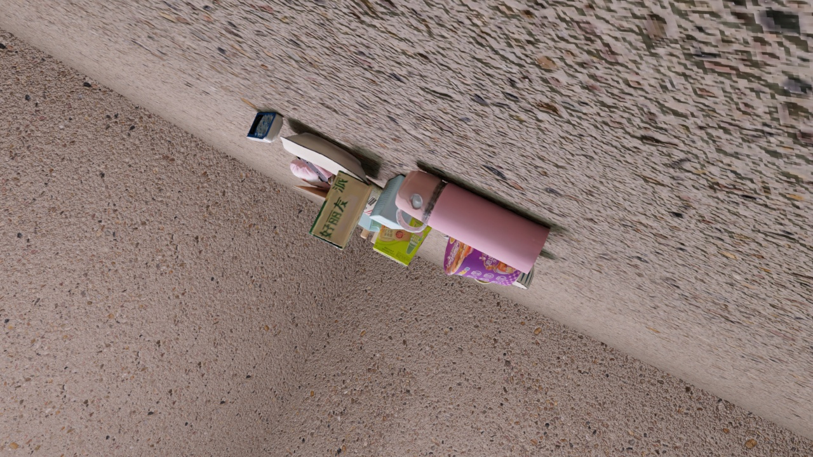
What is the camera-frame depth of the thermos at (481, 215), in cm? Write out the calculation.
Opposite edges: (400, 184), (540, 252)
Real size parallel to the image plane: about 20.5 cm
Apparent size = sqrt((540 - 400)^2 + (252 - 184)^2) = 156 px
Focal length: about 580 px
Distance from the camera = focal length * real size / apparent size = 580 * 20.5 / 156 = 76.2 cm
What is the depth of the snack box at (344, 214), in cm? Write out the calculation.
Opposite edges: (356, 178), (326, 241)
Real size parallel to the image plane: about 12.2 cm
Apparent size = sqrt((356 - 326)^2 + (241 - 178)^2) = 70 px
Distance from the camera = focal length * real size / apparent size = 580 * 12.2 / 70 = 101.1 cm
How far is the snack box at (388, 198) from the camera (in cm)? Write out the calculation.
Opposite edges: (398, 174), (395, 229)
Real size parallel to the image plane: about 9.2 cm
Apparent size = sqrt((398 - 395)^2 + (229 - 174)^2) = 55 px
Distance from the camera = focal length * real size / apparent size = 580 * 9.2 / 55 = 97.0 cm
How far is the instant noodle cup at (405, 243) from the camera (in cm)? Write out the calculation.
Opposite edges: (373, 249), (430, 227)
Real size parallel to the image plane: about 12.4 cm
Apparent size = sqrt((430 - 373)^2 + (249 - 227)^2) = 61 px
Distance from the camera = focal length * real size / apparent size = 580 * 12.4 / 61 = 117.9 cm
